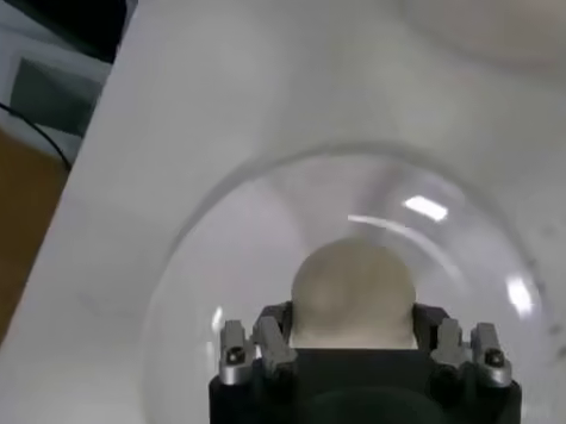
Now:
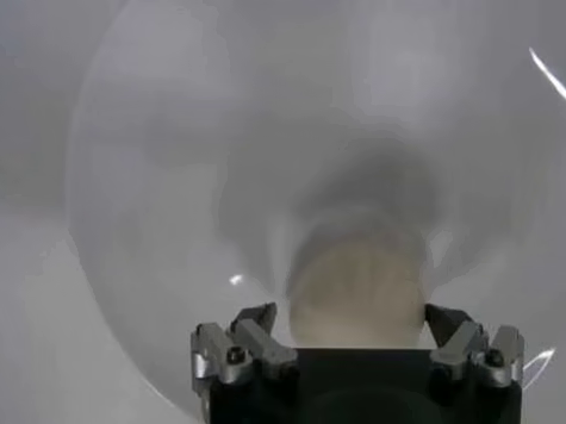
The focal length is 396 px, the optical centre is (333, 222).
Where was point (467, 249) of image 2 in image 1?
hidden
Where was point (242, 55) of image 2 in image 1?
[281, 246]
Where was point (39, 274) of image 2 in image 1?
[100, 391]
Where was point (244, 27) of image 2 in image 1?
[286, 227]
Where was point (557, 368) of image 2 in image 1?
out of view
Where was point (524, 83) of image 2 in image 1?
[486, 289]
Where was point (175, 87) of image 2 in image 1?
[229, 265]
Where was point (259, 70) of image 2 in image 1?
[292, 258]
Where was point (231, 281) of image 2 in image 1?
hidden
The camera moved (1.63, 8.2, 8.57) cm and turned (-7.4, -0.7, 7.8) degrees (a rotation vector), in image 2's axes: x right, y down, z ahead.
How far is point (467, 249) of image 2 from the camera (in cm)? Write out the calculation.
Match in image 1: hidden, so can't triangulate
Depth by eye ≈ 25.2 cm
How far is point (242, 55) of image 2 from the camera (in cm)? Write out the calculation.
Match in image 1: (281, 246)
Lens distortion: small
Corrected for the turn = (281, 246) rotated by (7.4, 0.7, -7.8) degrees = (286, 201)
Parallax in y = 201 - 55 = 146 px
Pixels from centre = 201 - 222 = -21 px
Depth = (focal length · move down - pixels from centre · move ahead) / parallax = (396 · 8.2 - (-21) · 8.57) / 146 = (3247.2 - (-179.97)) / 146 = 3427.17 / 146 = 23.5 cm
